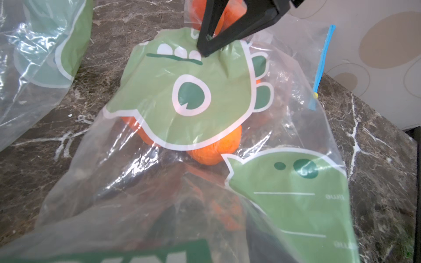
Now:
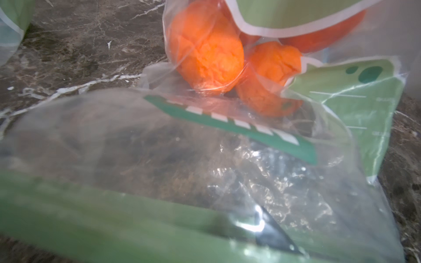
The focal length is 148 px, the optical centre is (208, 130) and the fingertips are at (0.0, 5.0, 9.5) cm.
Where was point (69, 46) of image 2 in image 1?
[107, 79]
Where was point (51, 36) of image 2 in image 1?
[93, 70]
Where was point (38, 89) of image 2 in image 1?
[88, 116]
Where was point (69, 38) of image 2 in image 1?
[106, 72]
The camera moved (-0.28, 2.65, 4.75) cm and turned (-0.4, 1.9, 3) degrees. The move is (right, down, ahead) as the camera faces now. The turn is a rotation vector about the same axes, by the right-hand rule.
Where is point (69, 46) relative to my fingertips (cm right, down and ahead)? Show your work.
Same point in image 1: (107, 79)
Lens distortion: small
Without the rotation = (107, 79) rotated by (0.4, -1.9, -3) degrees = (97, 82)
Parallax in y = 82 − 46 = 36 px
Pixels from centre = 82 − 130 = -48 px
Depth = (focal length × move down − pixels from centre × move ahead) ÷ parallax = (148 × 2.65 − (-48) × 4.75) ÷ 36 = (392.2 − (-228)) ÷ 36 = 620.2 ÷ 36 = 17.2 cm
Right of the camera ≈ -16.3 cm
Down from the camera ≈ -9.2 cm
Offset = (right, down, depth) − fingertips = (-16.3, -9.2, 17.2) − (0.0, 5.0, 9.5) = (-16.3, -14.2, 7.7) cm
If I closed now, would that point be between the fingertips? no
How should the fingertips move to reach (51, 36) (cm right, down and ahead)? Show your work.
Same point in image 1: (93, 70)
Lens distortion: small
Without the rotation = (93, 70) rotated by (0.4, -1.9, -3) degrees = (81, 74)
Parallax in y = 74 − 36 = 38 px
Pixels from centre = 74 − 130 = -56 px
Depth = (focal length × move down − pixels from centre × move ahead) ÷ parallax = (148 × 2.65 − (-56) × 4.75) ÷ 38 = (392.2 − (-266)) ÷ 38 = 658.2 ÷ 38 = 17.3 cm
Right of the camera ≈ -18.5 cm
Down from the camera ≈ -10.4 cm
Offset = (right, down, depth) − fingertips = (-18.5, -10.4, 17.3) − (0.0, 5.0, 9.5) = (-18.5, -15.4, 7.8) cm
If I closed now, would that point be between the fingertips? no
